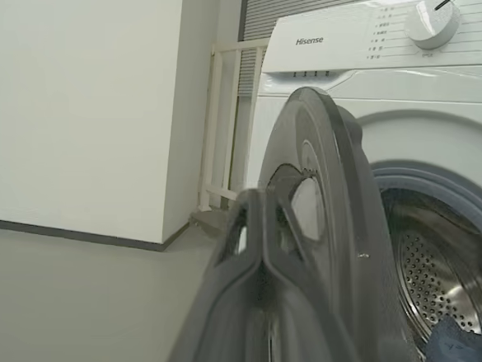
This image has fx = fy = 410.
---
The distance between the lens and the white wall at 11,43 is 5 feet.
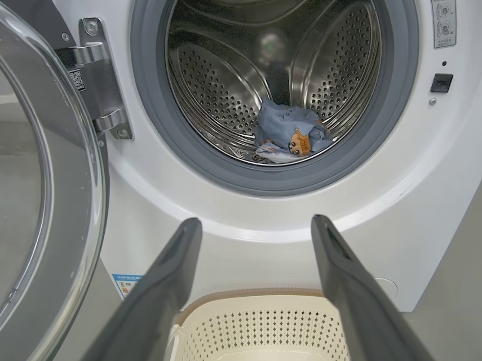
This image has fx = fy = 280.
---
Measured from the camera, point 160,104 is 1 foot away.
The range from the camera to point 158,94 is 1 foot.
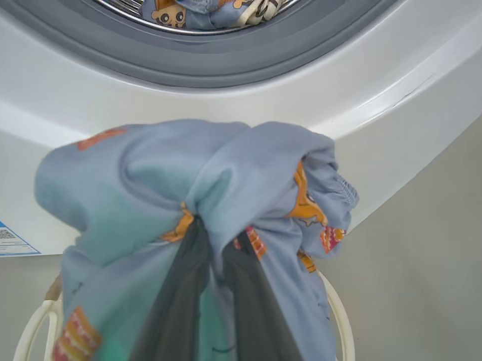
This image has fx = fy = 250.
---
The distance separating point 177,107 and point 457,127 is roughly 1 foot.
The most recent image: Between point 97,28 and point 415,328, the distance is 2 feet.
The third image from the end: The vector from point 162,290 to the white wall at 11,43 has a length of 4 feet.
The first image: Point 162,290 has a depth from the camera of 5 feet.
